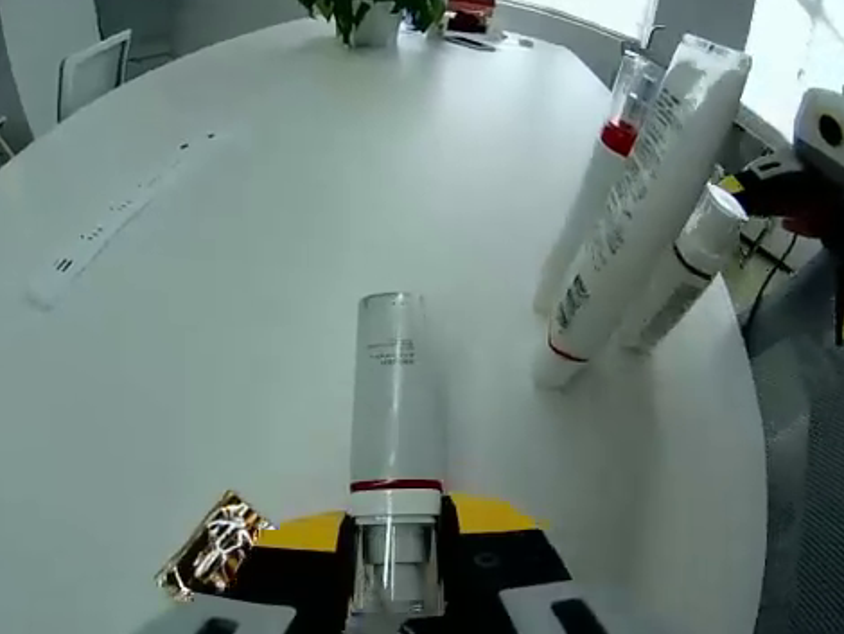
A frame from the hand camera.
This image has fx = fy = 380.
[request] Tell me the width of the white tube @ [395, 428] in the real world.
(A) 1.5 cm
(B) 2.8 cm
(C) 4.9 cm
(D) 0.8 cm
[reply] B
